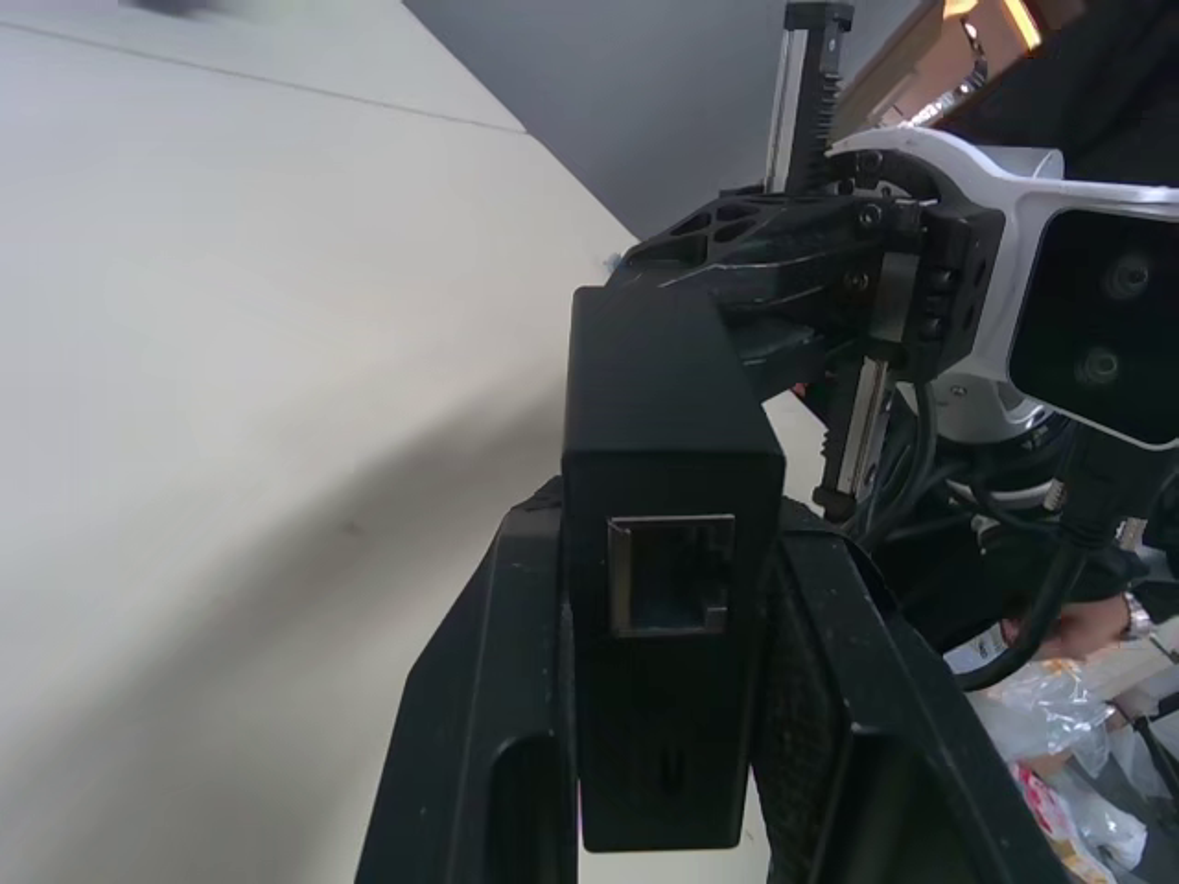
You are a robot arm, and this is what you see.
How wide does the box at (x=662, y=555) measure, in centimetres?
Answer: roughly 2.0 cm
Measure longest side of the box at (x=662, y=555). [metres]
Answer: Around 0.070 m, longest side.
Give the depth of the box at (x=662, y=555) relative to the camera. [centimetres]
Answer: Somewhere near 7.0 cm.
